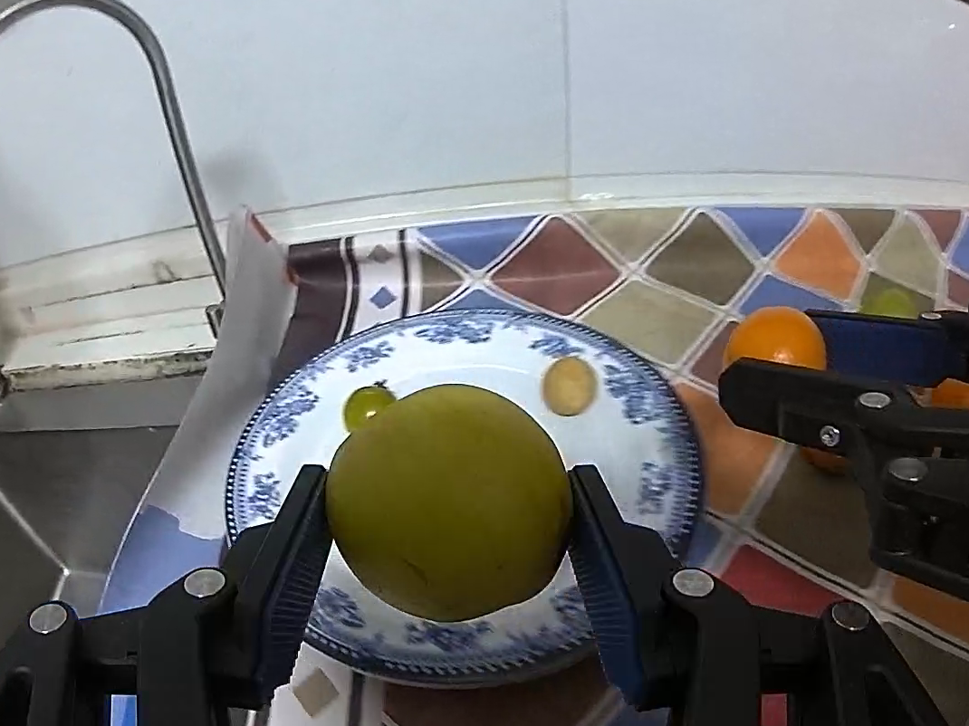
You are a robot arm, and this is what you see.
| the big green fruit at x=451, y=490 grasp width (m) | 0.048 |
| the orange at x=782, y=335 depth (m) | 0.134 |
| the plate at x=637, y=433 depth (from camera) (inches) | 9.9 |
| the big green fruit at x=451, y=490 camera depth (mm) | 97 |
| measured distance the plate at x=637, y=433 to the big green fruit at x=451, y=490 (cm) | 17.9 |
